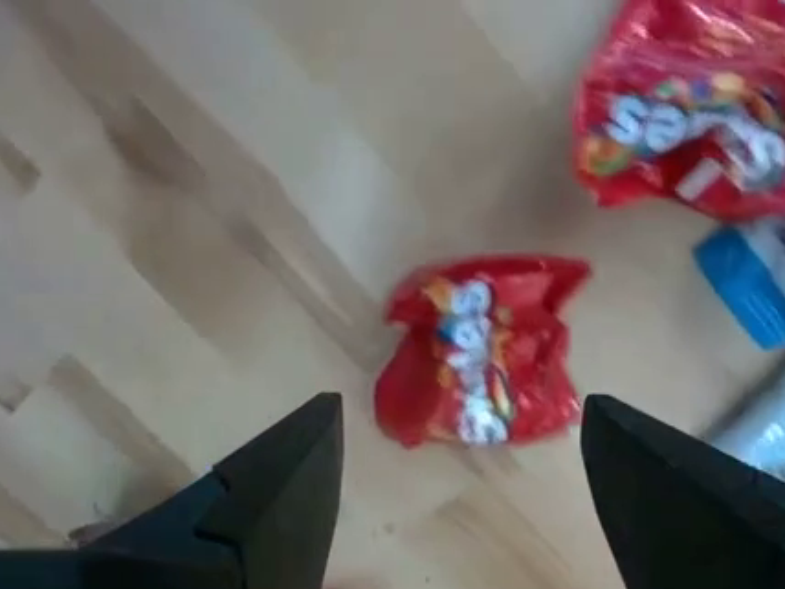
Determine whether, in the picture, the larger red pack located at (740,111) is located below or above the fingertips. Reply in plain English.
The larger red pack located at (740,111) appears above the fingertips in the picture.
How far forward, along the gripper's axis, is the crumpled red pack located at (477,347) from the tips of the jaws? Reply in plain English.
Along the tool axis, the crumpled red pack located at (477,347) sits beyond the tool tip by 5.6 cm.
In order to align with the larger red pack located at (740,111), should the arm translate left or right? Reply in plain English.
To bring the tool in line with the larger red pack located at (740,111), nudge it right.
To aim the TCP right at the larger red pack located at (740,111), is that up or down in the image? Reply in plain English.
In image space, the end effector points at the larger red pack located at (740,111) after moving up.
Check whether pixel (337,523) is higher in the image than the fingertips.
No.
